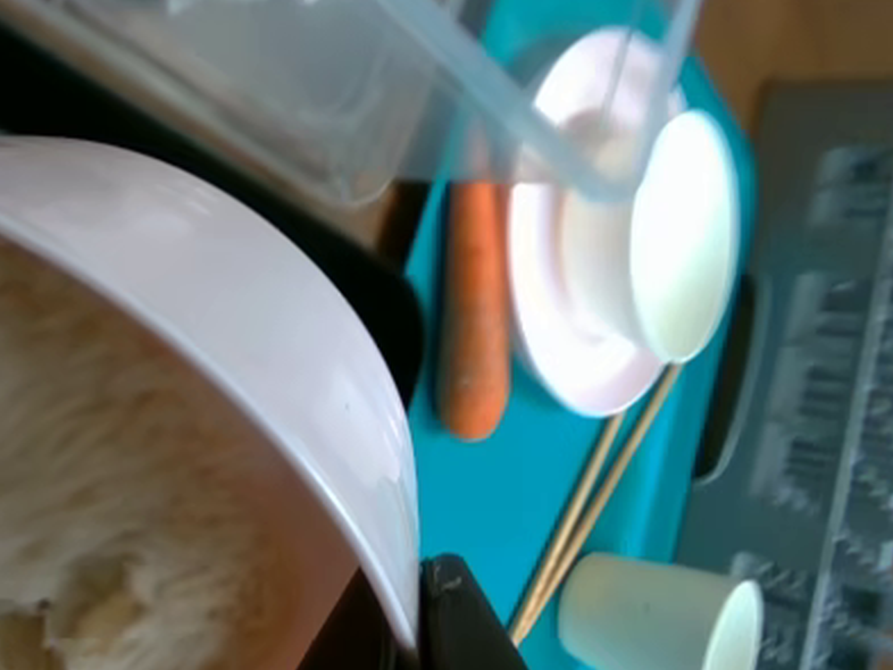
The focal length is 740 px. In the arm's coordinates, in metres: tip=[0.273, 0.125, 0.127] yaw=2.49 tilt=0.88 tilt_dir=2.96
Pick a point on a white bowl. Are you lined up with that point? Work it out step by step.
White bowl: pixel (123, 221)
Spot straight below the gripper: (19, 413)
Error right in the image ≈ -0.028 m (measured parallel to the ground, though from here the point appears right of the landing spot)
Error up in the image ≈ 0.045 m
Image right, in the arm's axes = (cos(yaw), sin(yaw)) = (cos(2.49), sin(2.49)) = (-0.795, 0.606)
Image up, in the arm's axes = (-sin(yaw), cos(yaw)) = (-0.606, -0.795)
Move = error right * image right + error up * image up = -0.028 * (-0.795, 0.606) + 0.045 * (-0.606, -0.795) = (-0.005, -0.053) m
New position = tip + move = (0.273, 0.125) + (-0.005, -0.053) = (0.268, 0.072) m
Length of the move = sqrt((-0.005)^2 + (-0.053)^2) = 0.053 m
Lined up (within 0.02 m)? 0.053 >= 0.02, so no
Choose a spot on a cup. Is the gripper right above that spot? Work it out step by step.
Cup: pixel (657, 618)
Spot straight below the gripper: (19, 413)
Error right in the image ≈ 0.262 m
Error up in the image ≈ -0.132 m
Image right, in the arm's axes = (cos(yaw), sin(yaw)) = (cos(2.49), sin(2.49)) = (-0.795, 0.606)
Image up, in the arm's axes = (-sin(yaw), cos(yaw)) = (-0.606, -0.795)
Move = error right * image right + error up * image up = 0.262 * (-0.795, 0.606) + (-0.132) * (-0.606, -0.795) = (-0.128, 0.264) m
New position = tip + move = (0.273, 0.125) + (-0.128, 0.264) = (0.145, 0.389) m
Length of the move = sqrt((-0.128)^2 + 0.264^2) = 0.293 m
Lined up (within 0.02 m)? 0.293 >= 0.02, so no
